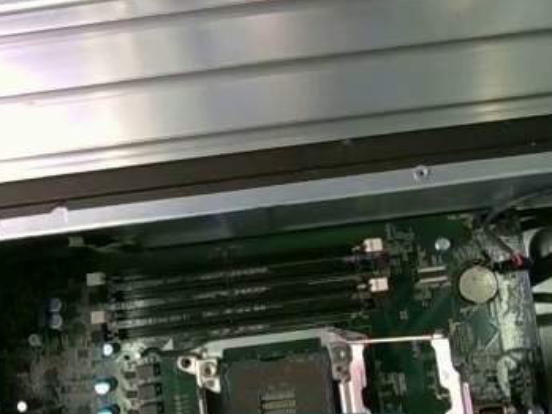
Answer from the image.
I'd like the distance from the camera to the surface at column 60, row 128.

38.1cm, roughly.

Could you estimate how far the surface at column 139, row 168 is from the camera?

Somewhere near 19.8cm.

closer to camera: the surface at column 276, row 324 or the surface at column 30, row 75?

The surface at column 276, row 324 is closer.

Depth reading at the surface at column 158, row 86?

Approximately 38.4cm.

